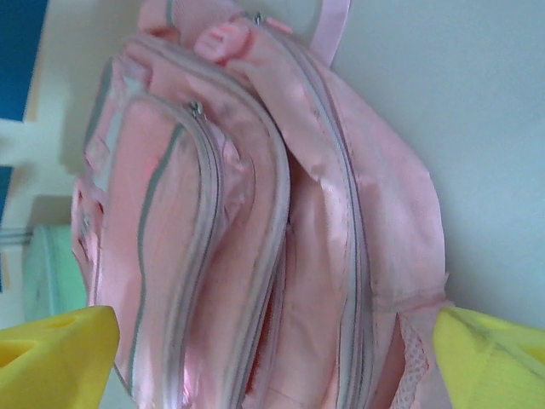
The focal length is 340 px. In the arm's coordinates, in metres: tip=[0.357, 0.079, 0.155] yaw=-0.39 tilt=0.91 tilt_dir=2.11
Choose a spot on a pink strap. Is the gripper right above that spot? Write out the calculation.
Pink strap: pixel (334, 16)
Going straight down, the gripper lands at: (430, 274)
Offset right in the image ≈ -0.077 m
Offset up in the image ≈ 0.179 m
Image right, in the arm's axes = (cos(yaw), sin(yaw)) = (cos(-0.39), sin(-0.39)) = (0.925, -0.380)
Image up, in the arm's axes = (-sin(yaw), cos(yaw)) = (0.380, 0.925)
Move = offset right * image right + offset up * image up = -0.077 * (0.925, -0.380) + 0.179 * (0.380, 0.925) = (-0.003, 0.195) m
New position = tip + move = (0.357, 0.079) + (-0.003, 0.195) = (0.354, 0.274) m
Distance to move = sqrt((-0.003)^2 + 0.195^2) = 0.195 m
Lined up (within 0.02 m)? 0.195 >= 0.02, so no
